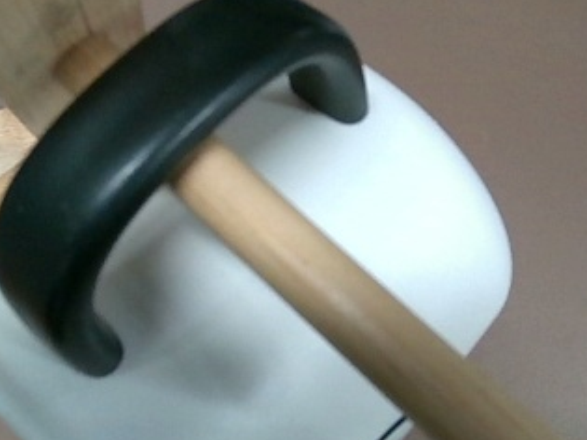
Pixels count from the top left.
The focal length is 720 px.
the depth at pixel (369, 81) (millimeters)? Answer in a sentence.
The range from the camera to pixel (369, 81) is 130 mm.
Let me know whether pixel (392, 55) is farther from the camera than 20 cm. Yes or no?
yes
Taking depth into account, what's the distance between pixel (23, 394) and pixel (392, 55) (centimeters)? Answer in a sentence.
From pixel (23, 394) to pixel (392, 55) it is 36.5 cm.
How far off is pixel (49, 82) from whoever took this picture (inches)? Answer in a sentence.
The range from the camera to pixel (49, 82) is 4.0 in.
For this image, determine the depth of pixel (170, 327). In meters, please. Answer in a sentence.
From the lens, pixel (170, 327) is about 0.111 m away.
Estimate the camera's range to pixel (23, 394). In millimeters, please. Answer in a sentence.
The camera is separated from pixel (23, 394) by 107 mm.
